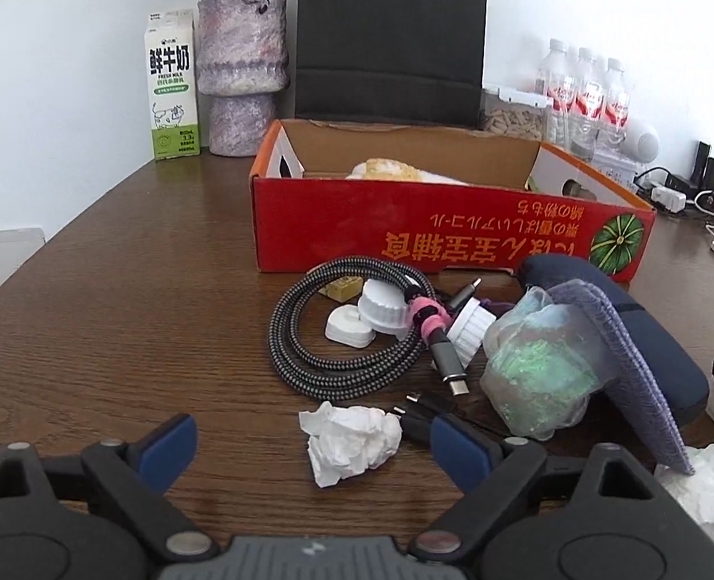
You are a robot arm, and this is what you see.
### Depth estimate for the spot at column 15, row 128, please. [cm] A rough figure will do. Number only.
61

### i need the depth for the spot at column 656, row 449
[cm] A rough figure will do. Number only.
14

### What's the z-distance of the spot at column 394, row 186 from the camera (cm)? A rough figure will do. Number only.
27

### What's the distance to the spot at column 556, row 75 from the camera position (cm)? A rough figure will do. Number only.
57

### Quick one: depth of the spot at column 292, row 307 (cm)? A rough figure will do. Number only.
24

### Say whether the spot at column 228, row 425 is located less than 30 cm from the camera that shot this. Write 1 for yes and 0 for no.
1

